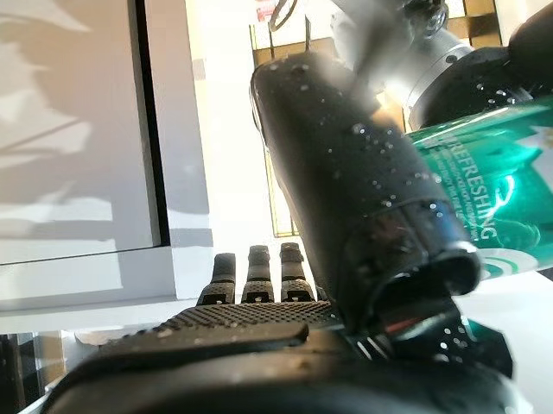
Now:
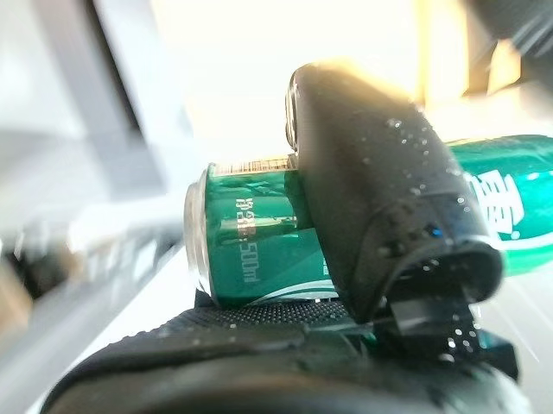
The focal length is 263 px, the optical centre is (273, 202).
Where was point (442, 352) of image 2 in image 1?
on the gripper
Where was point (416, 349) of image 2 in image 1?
on the gripper
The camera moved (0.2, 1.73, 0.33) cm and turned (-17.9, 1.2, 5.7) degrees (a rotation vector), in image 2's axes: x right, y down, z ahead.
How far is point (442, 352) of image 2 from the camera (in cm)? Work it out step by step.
Match in image 1: it moves with the camera, so can't triangulate
Depth by eye ~ 4.8 cm
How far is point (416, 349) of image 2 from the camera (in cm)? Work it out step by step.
Match in image 1: it moves with the camera, so can't triangulate
Depth by eye ~ 4.8 cm
